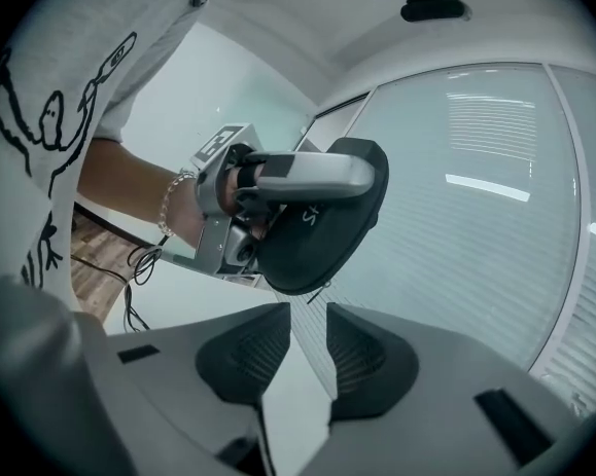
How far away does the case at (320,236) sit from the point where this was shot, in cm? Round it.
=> 10 cm
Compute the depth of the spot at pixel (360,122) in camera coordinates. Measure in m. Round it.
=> 0.77 m
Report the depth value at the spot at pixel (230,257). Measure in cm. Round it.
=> 12 cm
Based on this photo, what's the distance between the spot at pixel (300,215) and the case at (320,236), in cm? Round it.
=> 2 cm
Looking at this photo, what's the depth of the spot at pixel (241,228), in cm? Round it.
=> 12 cm
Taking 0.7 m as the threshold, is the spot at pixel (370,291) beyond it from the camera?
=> no
